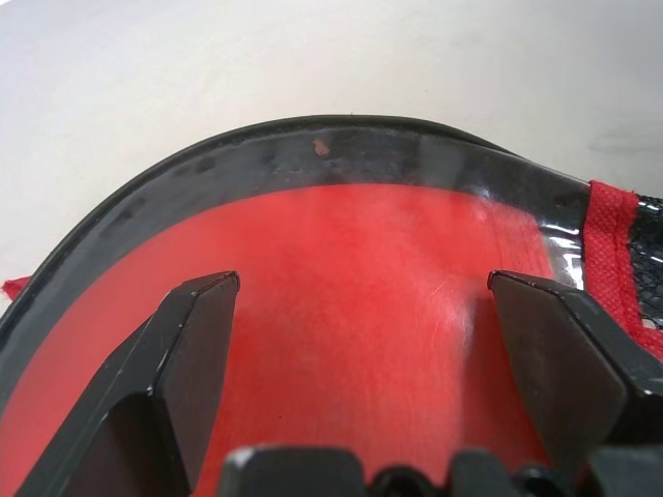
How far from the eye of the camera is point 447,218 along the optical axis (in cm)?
12.3

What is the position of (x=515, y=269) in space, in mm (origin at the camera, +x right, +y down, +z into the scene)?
(50, 5, 111)

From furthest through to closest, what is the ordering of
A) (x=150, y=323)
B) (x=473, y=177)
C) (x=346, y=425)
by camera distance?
(x=473, y=177) > (x=346, y=425) > (x=150, y=323)

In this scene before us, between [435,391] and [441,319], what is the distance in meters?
0.02

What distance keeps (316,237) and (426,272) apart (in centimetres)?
3.4

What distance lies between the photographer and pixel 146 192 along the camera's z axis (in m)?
0.14

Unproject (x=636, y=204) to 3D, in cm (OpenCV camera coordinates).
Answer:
(8.3, -1.3, 10.9)

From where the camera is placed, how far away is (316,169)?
0.14 meters

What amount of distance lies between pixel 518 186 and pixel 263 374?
9.1cm

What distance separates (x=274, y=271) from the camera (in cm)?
11.9

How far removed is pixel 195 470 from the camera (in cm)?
6.8

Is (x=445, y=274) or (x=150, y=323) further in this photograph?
(x=445, y=274)

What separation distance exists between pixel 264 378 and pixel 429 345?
1.65 inches

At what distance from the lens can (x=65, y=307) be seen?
4.68 inches

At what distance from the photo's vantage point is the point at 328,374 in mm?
101

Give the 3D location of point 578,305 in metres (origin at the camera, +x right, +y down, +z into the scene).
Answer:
(0.044, 0.010, 0.072)

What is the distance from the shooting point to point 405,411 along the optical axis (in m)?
0.10

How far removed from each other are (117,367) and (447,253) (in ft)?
0.29

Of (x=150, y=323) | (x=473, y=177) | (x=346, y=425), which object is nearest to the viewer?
(x=150, y=323)

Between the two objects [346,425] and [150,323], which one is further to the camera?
[346,425]

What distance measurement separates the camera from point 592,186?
4.44 inches

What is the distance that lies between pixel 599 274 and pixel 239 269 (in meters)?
0.10
